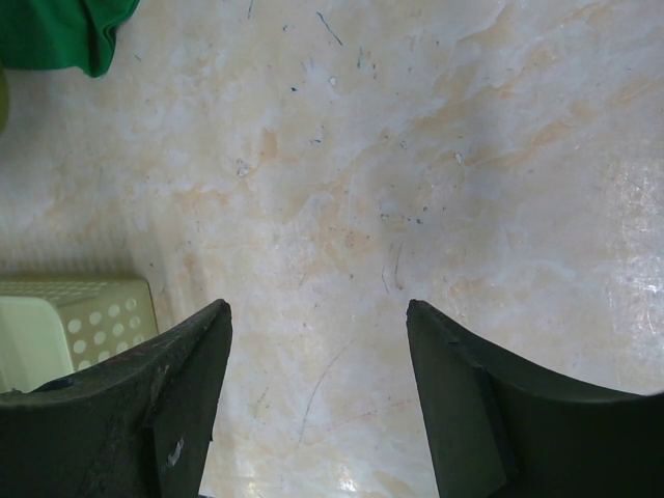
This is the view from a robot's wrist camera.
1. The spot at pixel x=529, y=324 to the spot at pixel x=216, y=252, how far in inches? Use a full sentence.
From the spot at pixel x=529, y=324 to the spot at pixel x=216, y=252 it is 8.2 inches.
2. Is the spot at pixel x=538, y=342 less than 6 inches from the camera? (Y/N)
N
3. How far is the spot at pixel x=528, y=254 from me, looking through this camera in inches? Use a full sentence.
Relative to the camera, the spot at pixel x=528, y=254 sits at a depth of 8.1 inches.
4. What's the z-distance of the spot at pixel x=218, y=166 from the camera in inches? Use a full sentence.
The picture puts the spot at pixel x=218, y=166 at a depth of 11.0 inches.
